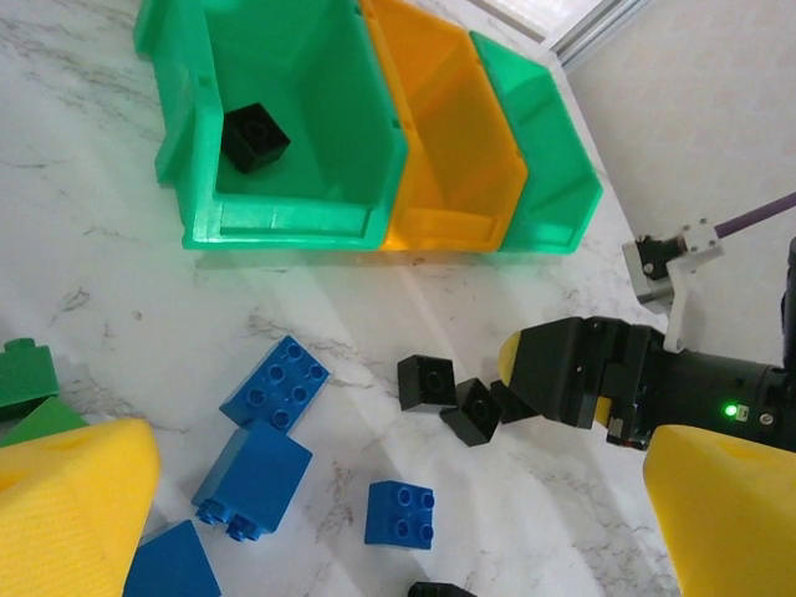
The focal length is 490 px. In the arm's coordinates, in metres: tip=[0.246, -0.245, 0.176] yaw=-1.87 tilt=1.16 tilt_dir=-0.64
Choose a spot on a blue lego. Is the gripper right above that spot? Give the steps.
Blue lego: at (246, 490)
Going straight down, the gripper lands at: (167, 513)
Gap right in the image ~ 0.021 m
Gap up in the image ~ 0.009 m
Image right, in the arm's axes = (cos(yaw), sin(yaw)) = (cos(-1.87), sin(-1.87)) = (-0.295, -0.956)
Image up, in the arm's axes = (-sin(yaw), cos(yaw)) = (0.956, -0.295)
Move = gap right * image right + gap up * image up = 0.021 * (-0.295, -0.956) + 0.009 * (0.956, -0.295) = (0.002, -0.023) m
Goal = tip + move = (0.246, -0.245) + (0.002, -0.023) = (0.248, -0.268) m
Length of the move = sqrt(0.002**2 + (-0.023)**2) = 0.023 m
Lined up (within 0.02 m)? 0.023 >= 0.02, so no
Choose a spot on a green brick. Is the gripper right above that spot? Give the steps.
Green brick: at (54, 417)
Going straight down, the gripper lands at: (167, 513)
Gap right in the image ~ -0.054 m
Gap up in the image ~ 0.025 m
Image right, in the arm's axes = (cos(yaw), sin(yaw)) = (cos(-1.87), sin(-1.87)) = (-0.295, -0.956)
Image up, in the arm's axes = (-sin(yaw), cos(yaw)) = (0.956, -0.295)
Move = gap right * image right + gap up * image up = -0.054 * (-0.295, -0.956) + 0.025 * (0.956, -0.295) = (0.040, 0.044) m
Goal = tip + move = (0.246, -0.245) + (0.040, 0.044) = (0.286, -0.201) m
Length of the move = sqrt(0.040**2 + 0.044**2) = 0.059 m
Lined up (within 0.02 m)? 0.059 >= 0.02, so no
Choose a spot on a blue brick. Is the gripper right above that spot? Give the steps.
Blue brick: at (399, 506)
Going straight down, the gripper lands at: (167, 513)
Gap right in the image ~ 0.110 m
Gap up in the image ~ 0.011 m
Image right, in the arm's axes = (cos(yaw), sin(yaw)) = (cos(-1.87), sin(-1.87)) = (-0.295, -0.956)
Image up, in the arm's axes = (-sin(yaw), cos(yaw)) = (0.956, -0.295)
Move = gap right * image right + gap up * image up = 0.110 * (-0.295, -0.956) + 0.011 * (0.956, -0.295) = (-0.022, -0.108) m
Goal = tip + move = (0.246, -0.245) + (-0.022, -0.108) = (0.224, -0.353) m
Length of the move = sqrt((-0.022)**2 + (-0.108)**2) = 0.110 m
Lined up (within 0.02 m)? 0.110 >= 0.02, so no
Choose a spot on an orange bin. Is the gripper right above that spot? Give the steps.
Orange bin: at (465, 174)
Going straight down, the gripper lands at: (167, 513)
Gap right in the image ~ 0.159 m
Gap up in the image ~ 0.265 m
Image right, in the arm's axes = (cos(yaw), sin(yaw)) = (cos(-1.87), sin(-1.87)) = (-0.295, -0.956)
Image up, in the arm's axes = (-sin(yaw), cos(yaw)) = (0.956, -0.295)
Move = gap right * image right + gap up * image up = 0.159 * (-0.295, -0.956) + 0.265 * (0.956, -0.295) = (0.206, -0.230) m
Goal = tip + move = (0.246, -0.245) + (0.206, -0.230) = (0.452, -0.475) m
Length of the move = sqrt(0.206**2 + (-0.230)**2) = 0.309 m
Lined up (within 0.02 m)? 0.309 >= 0.02, so no
